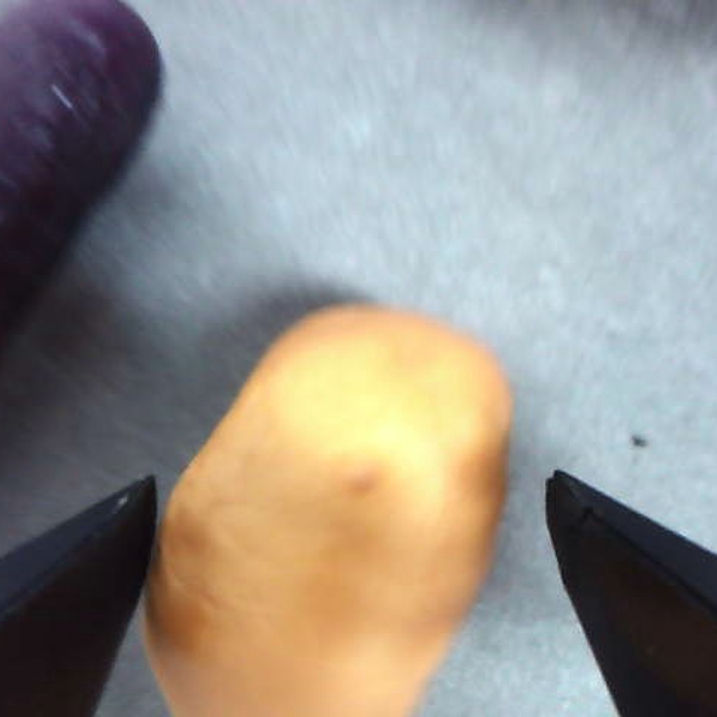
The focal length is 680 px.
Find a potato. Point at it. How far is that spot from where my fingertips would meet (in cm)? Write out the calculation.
Where the fingertips would meet: pixel (352, 496), depth ≈ 13.3 cm
Potato: pixel (335, 495), depth ≈ 10.7 cm
Ahead = object depth − fingertip depth = 10.7 − 13.3 = -2.6 cm
Right of the fingertips ≈ -0.3 cm
Down from the fingertips ≈ -0.6 cm
Straight-line distance = √(ahead² + right² + down²) = √((-2.6)² + (-0.3)² + (-0.6)²) = 2.7 cm
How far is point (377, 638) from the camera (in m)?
0.104
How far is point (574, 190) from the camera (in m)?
0.170
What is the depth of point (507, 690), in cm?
15.3
